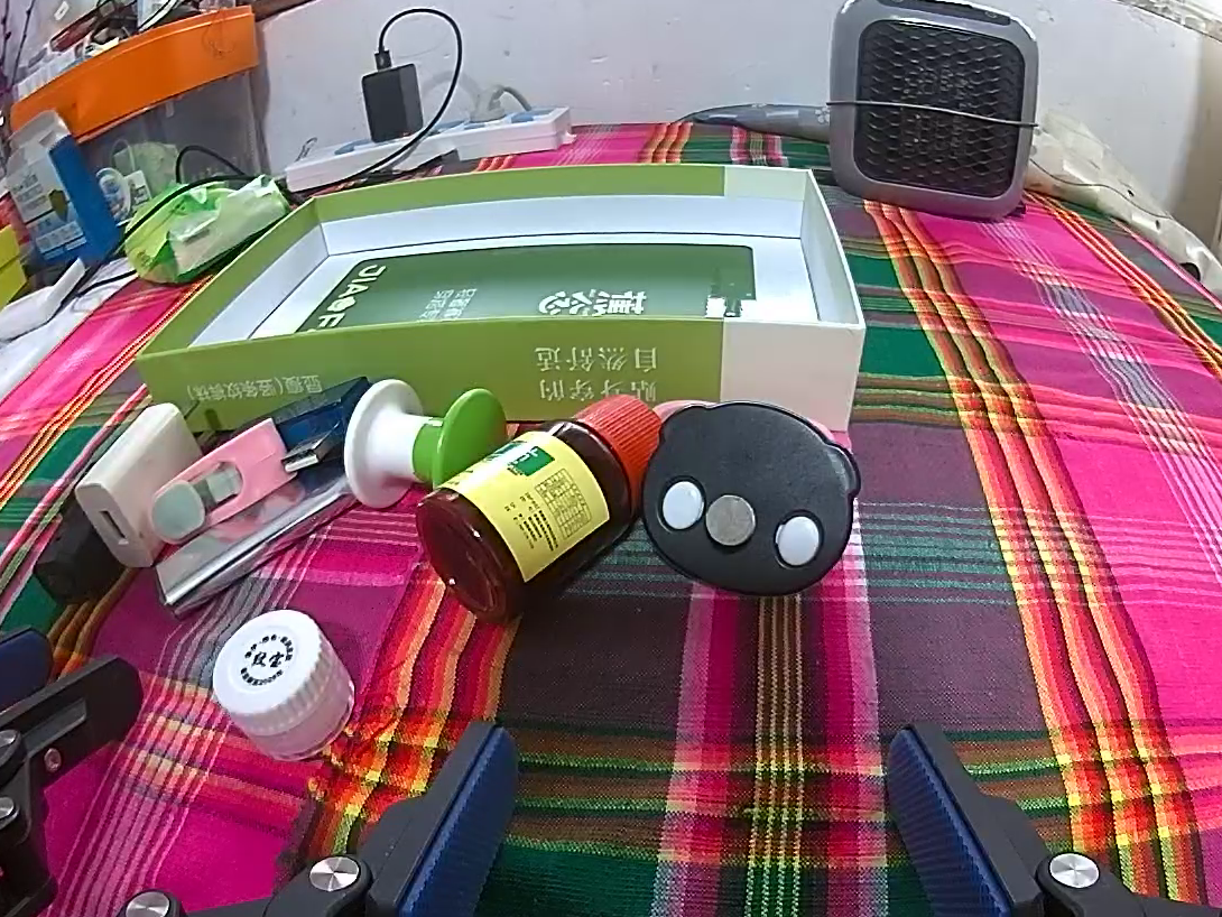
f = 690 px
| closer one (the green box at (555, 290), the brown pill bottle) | brown pill bottle |
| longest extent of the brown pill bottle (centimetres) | 5.8 |
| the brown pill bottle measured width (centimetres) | 3.1 |
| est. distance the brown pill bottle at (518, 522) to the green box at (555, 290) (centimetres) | 15.8 |
